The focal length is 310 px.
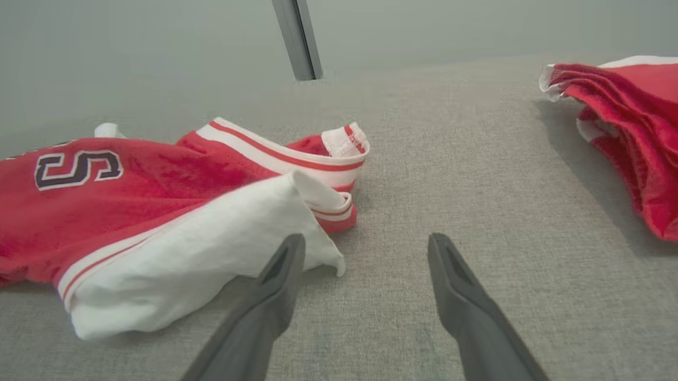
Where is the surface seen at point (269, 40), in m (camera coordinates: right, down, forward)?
(-0.148, -0.317, 0.682)

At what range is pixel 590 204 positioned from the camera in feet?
0.548

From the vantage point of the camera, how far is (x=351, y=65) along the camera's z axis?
2.278 ft

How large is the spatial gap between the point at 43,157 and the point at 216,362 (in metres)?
0.228

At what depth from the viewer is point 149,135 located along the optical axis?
1.096ft

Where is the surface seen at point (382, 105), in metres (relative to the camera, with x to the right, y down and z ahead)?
(0.041, -0.080, 0.295)

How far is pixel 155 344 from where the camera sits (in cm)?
15.6

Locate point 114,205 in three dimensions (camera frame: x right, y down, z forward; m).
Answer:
(-0.125, 0.009, 0.176)

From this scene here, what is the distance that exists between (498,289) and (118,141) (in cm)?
22.8

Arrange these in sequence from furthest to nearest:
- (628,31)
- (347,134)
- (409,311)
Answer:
1. (628,31)
2. (347,134)
3. (409,311)

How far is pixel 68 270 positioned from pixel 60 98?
3.049 ft

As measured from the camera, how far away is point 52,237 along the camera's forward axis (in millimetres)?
178

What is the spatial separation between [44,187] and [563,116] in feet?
1.229

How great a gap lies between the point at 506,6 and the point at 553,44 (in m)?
0.130

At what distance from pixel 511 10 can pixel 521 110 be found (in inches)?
18.29

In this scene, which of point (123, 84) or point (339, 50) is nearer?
point (339, 50)

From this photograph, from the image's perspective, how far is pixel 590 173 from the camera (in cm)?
18.4

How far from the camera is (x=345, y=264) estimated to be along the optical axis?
16.7cm

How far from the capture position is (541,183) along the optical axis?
0.185m

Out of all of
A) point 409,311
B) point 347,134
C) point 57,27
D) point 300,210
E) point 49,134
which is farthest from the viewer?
point 57,27

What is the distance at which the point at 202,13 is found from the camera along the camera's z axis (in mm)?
660

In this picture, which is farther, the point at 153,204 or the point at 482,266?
the point at 153,204

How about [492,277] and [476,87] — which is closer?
[492,277]
